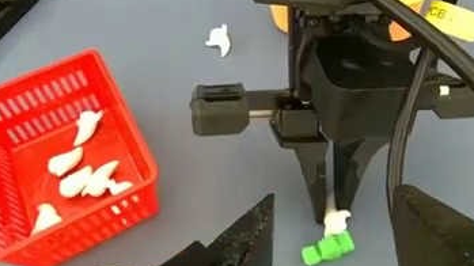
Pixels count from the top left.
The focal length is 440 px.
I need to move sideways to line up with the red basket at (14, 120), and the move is 22.9 cm left.
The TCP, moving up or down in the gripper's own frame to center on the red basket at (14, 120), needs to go 5.8 cm down.
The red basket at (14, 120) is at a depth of 35.5 cm.
